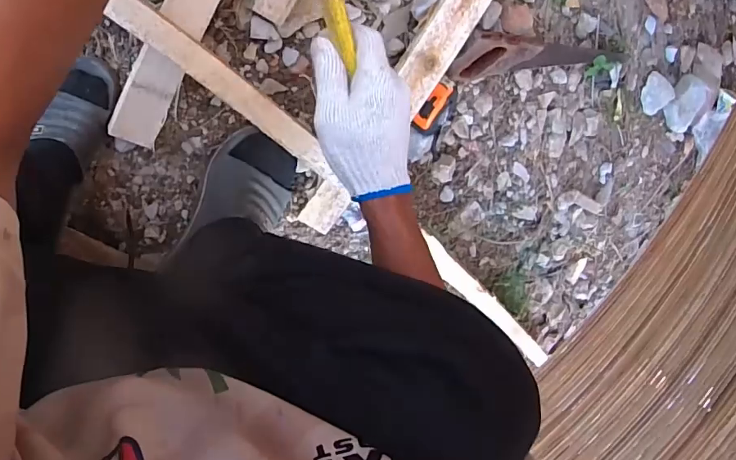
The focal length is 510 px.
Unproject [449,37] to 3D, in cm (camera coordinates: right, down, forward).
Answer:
(11.0, -22.5, 58.1)

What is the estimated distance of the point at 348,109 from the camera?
1.298 feet

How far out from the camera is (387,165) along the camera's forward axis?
1.353 ft

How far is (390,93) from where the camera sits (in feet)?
1.279

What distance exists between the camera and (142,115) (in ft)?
1.565

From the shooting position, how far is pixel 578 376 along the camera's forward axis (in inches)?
35.43

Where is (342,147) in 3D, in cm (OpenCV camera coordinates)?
(-2.0, -6.6, 40.4)

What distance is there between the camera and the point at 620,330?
90.1 centimetres

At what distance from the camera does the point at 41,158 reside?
1.389 feet

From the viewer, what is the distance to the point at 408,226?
427 millimetres

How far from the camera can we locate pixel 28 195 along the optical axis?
426 millimetres
